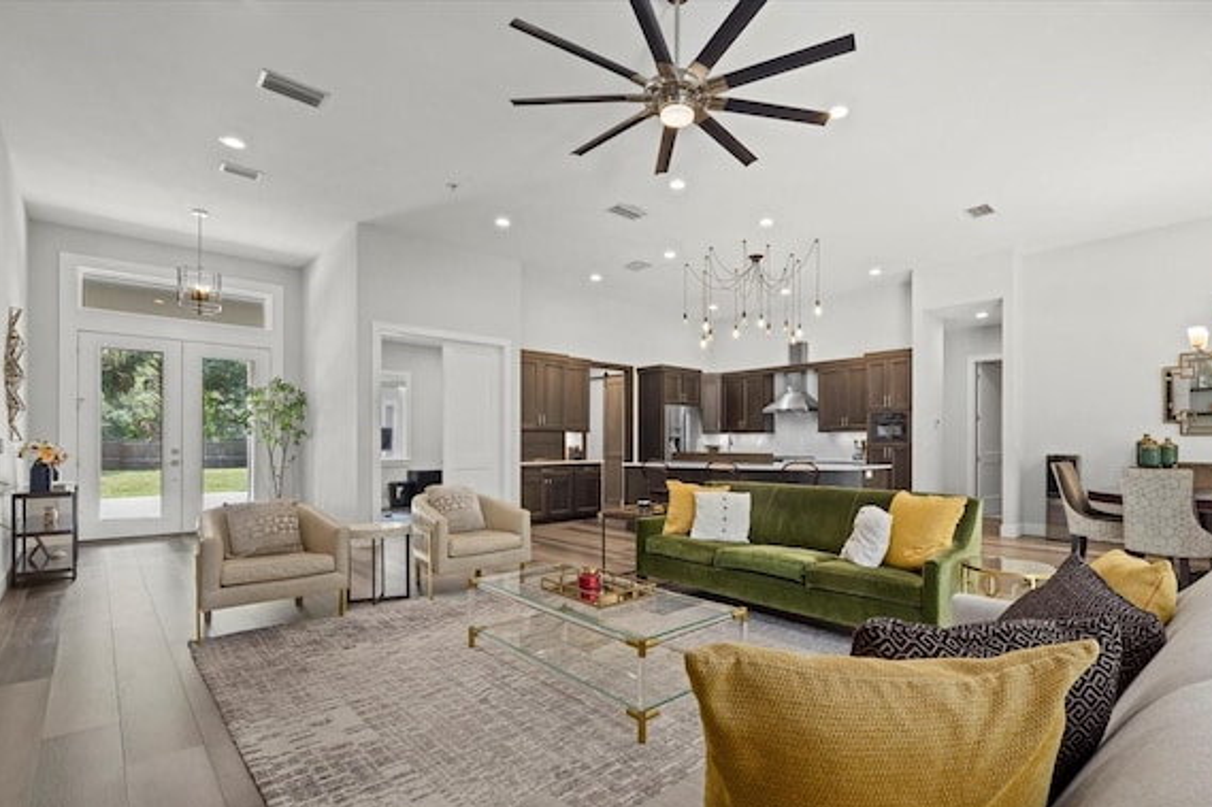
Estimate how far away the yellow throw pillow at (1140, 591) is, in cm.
151.3
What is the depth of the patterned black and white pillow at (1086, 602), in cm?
133.4
